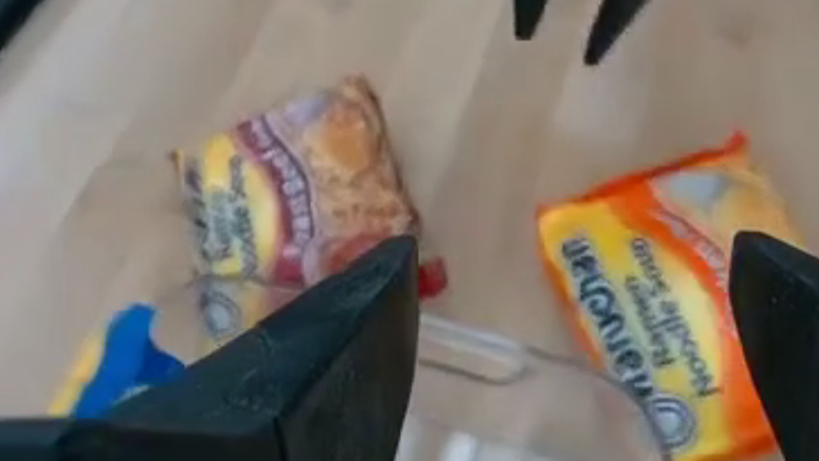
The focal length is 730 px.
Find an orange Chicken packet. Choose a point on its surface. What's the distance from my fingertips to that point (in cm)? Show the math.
Where the fingertips would meet: at (582, 274), depth ≈ 11.0 cm
Orange Chicken packet: at (635, 239), depth ≈ 30.4 cm
Ahead = object depth - fingertip depth = 30.4 - 11.0 = 19.4 cm
Right of the fingertips ≈ 4.0 cm
Down from the fingertips ≈ 1.9 cm
Straight-line distance = sqrt(ahead^2 + right^2 + down^2) = sqrt(19.4^2 + 4.0^2 + 1.9^2) = 19.9 cm
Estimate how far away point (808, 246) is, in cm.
32.8
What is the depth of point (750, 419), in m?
0.258
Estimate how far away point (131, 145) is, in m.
0.397
